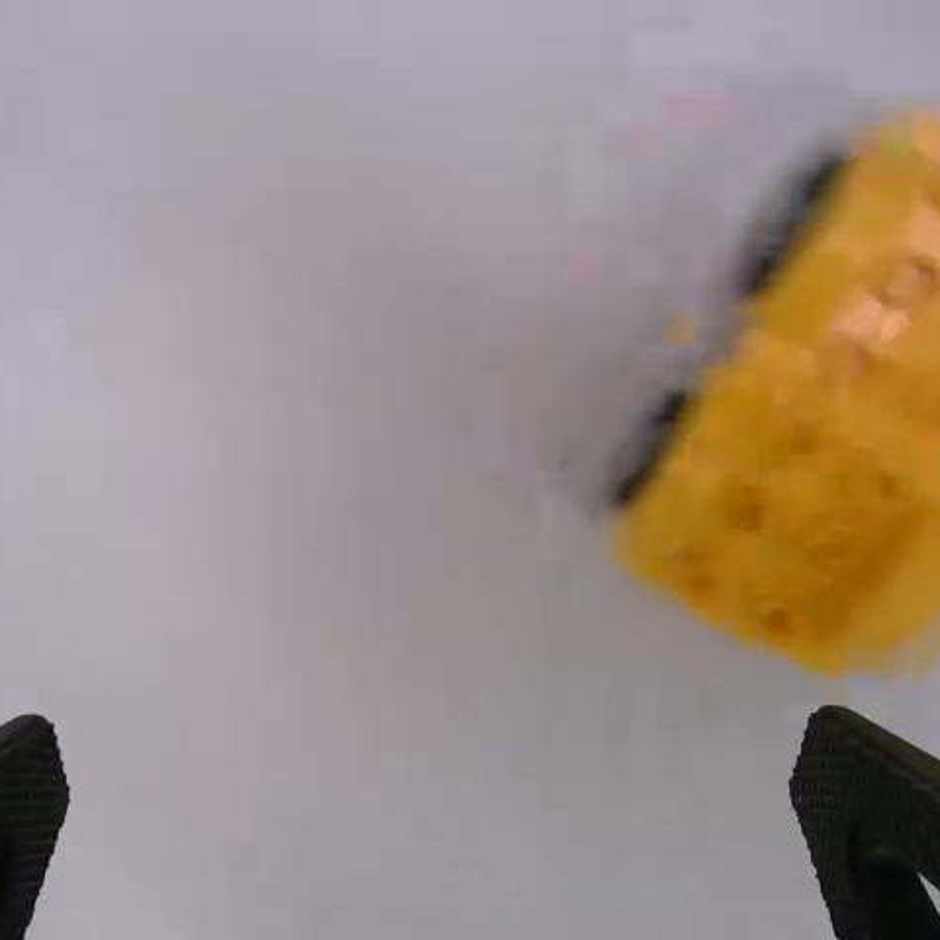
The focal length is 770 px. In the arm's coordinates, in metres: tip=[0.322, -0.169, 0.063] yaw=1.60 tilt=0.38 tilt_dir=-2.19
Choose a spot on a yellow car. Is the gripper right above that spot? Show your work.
Yellow car: pixel (852, 412)
Spot straight below the gripper: (551, 538)
Offset right in the image ≈ 0.056 m
Offset up in the image ≈ 0.035 m
Image right, in the arm's axes = (cos(yaw), sin(yaw)) = (cos(1.60), sin(1.60)) = (-0.029, 1.000)
Image up, in the arm's axes = (-sin(yaw), cos(yaw)) = (-1.000, -0.029)
Move = offset right × image right + offset up × image up = 0.056 × (-0.029, 1.000) + 0.035 × (-1.000, -0.029) = (-0.037, 0.055) m
New position = tip + move = (0.322, -0.169) + (-0.037, 0.055) = (0.285, -0.114) m
Distance to move = √((-0.037)² + 0.055²) = 0.066 m
Lined up (within 0.02 m)? 0.066 ≥ 0.02, so no
